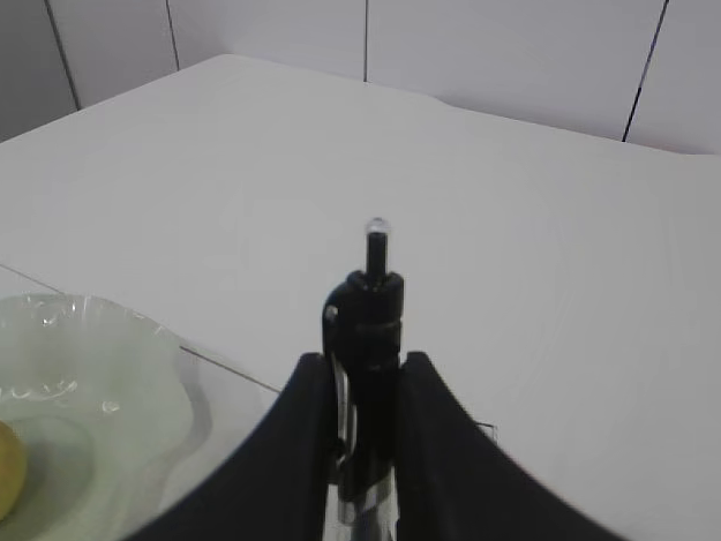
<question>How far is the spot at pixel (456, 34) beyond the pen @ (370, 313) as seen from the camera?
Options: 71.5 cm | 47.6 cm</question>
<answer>71.5 cm</answer>
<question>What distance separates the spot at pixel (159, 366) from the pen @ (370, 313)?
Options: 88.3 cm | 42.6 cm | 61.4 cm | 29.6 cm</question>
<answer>29.6 cm</answer>
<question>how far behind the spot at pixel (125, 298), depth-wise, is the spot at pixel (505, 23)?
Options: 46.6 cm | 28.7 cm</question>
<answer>28.7 cm</answer>
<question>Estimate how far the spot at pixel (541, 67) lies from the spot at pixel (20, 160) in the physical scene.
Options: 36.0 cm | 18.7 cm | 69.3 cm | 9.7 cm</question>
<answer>69.3 cm</answer>
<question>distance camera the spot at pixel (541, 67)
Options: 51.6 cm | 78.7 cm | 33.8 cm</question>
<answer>78.7 cm</answer>
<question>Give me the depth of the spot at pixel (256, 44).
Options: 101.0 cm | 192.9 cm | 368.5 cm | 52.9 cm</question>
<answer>101.0 cm</answer>
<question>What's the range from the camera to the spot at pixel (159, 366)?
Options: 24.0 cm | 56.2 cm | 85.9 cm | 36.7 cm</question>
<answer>36.7 cm</answer>
